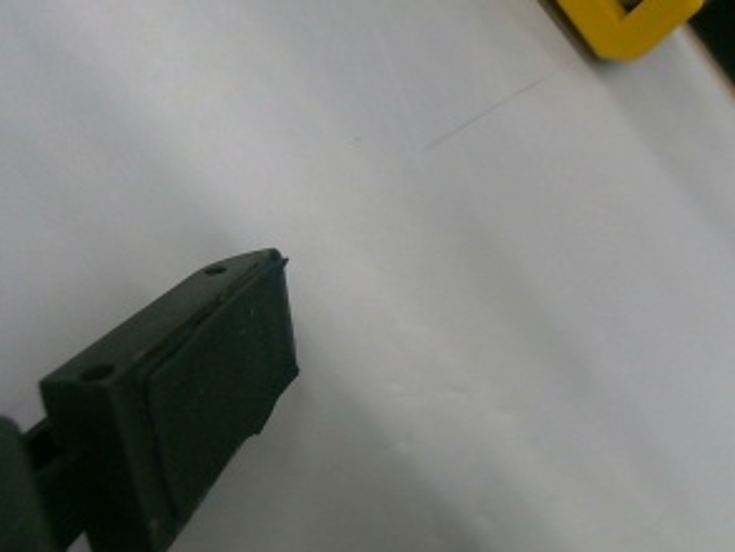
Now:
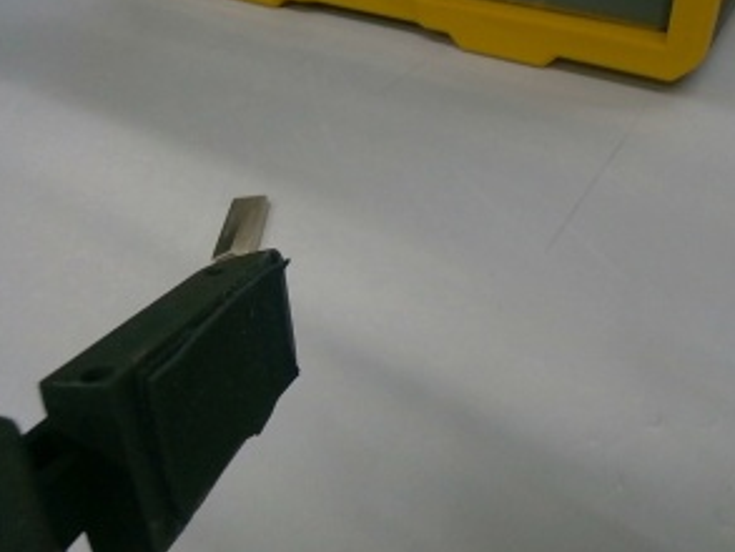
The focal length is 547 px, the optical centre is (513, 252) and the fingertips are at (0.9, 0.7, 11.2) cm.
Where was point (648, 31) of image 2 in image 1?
out of view
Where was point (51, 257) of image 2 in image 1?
out of view
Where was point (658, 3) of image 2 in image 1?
out of view
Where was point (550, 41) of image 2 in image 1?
out of view
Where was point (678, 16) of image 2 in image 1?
[650, 5]
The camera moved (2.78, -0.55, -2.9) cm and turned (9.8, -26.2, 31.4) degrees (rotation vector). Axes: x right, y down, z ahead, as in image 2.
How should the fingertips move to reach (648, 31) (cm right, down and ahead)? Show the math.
In image 1: out of view, so can't triangulate
Depth by eye ≈ 25.2 cm
Right of the camera = (x − centre x) × depth ÷ focal length = (648 − 513) × 25.2 ÷ 547 = 6.2 cm
Down from the camera = (y − centre y) × depth ÷ focal length = (31 − 252) × 25.2 ÷ 547 = -10.2 cm
Offset = (right, down, depth) − fingertips = (6.2, -10.2, 25.2) − (0.9, 0.7, 11.2) = (5.3, -10.9, 14.0) cm
Would the fingertips close on that exact spot? no
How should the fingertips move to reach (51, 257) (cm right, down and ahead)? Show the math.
In image 1: out of view, so can't triangulate
Depth by eye ≈ 18.6 cm
Right of the camera ≈ -15.9 cm
Down from the camera ≈ 0.1 cm
Offset = (right, down, depth) − fingertips = (-15.9, 0.1, 18.6) − (0.9, 0.7, 11.2) = (-16.8, -0.6, 7.4) cm
Would the fingertips close on that exact spot? no
